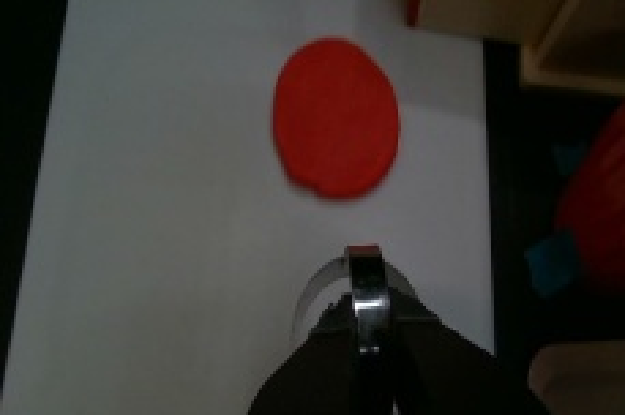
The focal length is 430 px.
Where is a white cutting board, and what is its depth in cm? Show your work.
Position in the image: (170, 255)
Edge pixels: (34, 214), (487, 214)
Span in the image = 487 - 34 = 453 px
Real span ≈ 27.6 cm
Distance = focal length × real span / span in the image = 430 × 27.6 / 453 = 26.2 cm
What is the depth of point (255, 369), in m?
0.243
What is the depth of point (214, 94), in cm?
27.4
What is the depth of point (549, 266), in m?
0.259
